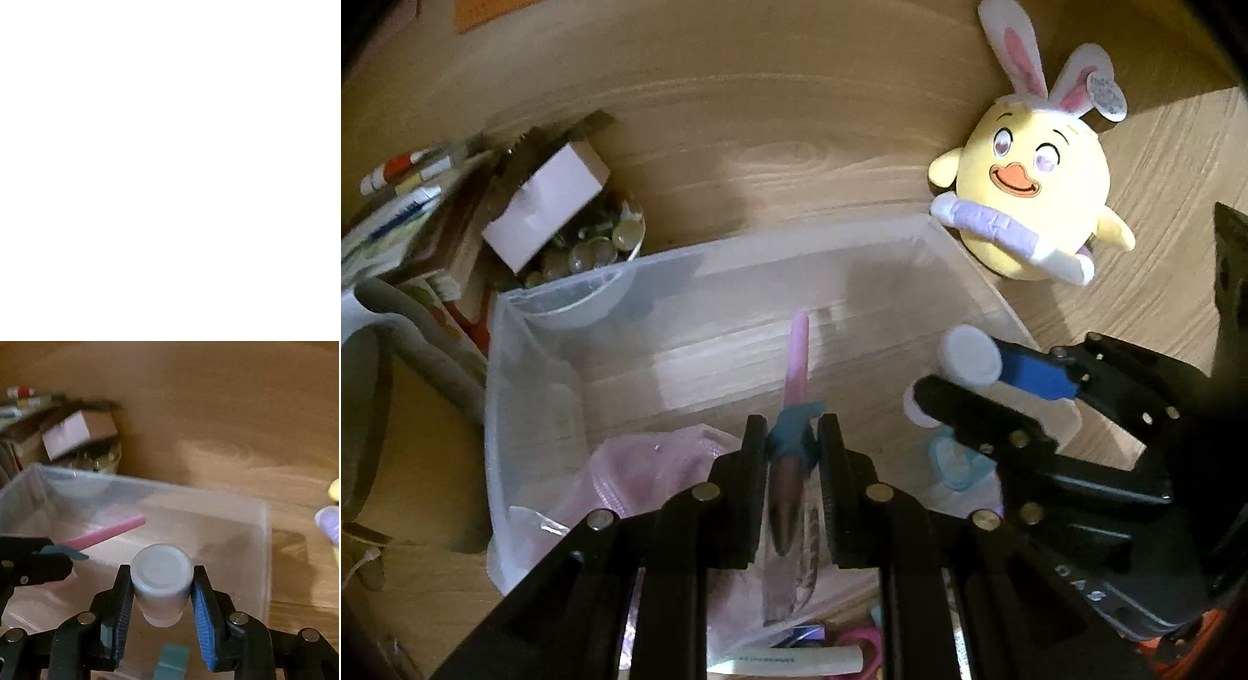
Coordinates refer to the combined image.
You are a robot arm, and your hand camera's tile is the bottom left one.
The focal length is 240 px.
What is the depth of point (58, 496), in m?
0.276
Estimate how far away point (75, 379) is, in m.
0.279
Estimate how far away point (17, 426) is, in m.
0.236
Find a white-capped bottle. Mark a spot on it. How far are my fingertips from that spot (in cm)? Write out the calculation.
Where the fingertips would meet: pixel (162, 580), depth ≈ 12.9 cm
White-capped bottle: pixel (162, 579), depth ≈ 10.2 cm
Ahead = object depth − fingertip depth = 10.2 − 12.9 = -2.7 cm
Right of the fingertips ≈ 0.0 cm
Down from the fingertips ≈ -0.9 cm
Straight-line distance = √(ahead² + right² + down²) = √((-2.7)² + 0.0² + (-0.9)²) = 2.8 cm
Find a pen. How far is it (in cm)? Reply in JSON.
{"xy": [106, 535], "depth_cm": 17.3}
